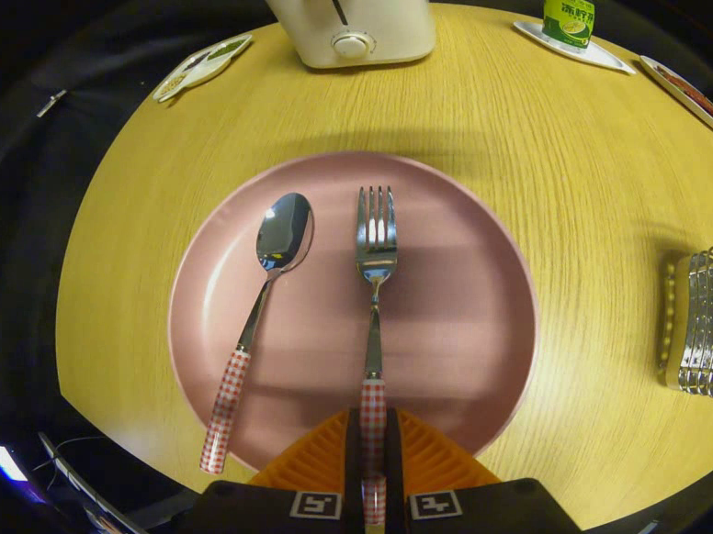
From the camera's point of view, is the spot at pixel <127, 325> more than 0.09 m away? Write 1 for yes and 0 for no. 1
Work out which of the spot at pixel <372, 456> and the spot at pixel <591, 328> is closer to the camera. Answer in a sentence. The spot at pixel <372, 456> is nearer the lens.
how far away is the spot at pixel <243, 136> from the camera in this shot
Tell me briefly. Somewhere near 0.229 m.
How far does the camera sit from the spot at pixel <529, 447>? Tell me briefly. Around 0.116 m.
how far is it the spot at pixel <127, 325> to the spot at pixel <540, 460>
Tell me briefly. Looks like 0.339 m.
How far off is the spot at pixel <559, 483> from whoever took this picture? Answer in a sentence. It's 0.100 m away.
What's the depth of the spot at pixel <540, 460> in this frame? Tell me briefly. Roughly 0.111 m from the viewpoint.
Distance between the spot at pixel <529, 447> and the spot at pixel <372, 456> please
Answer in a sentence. They're about 0.094 m apart.
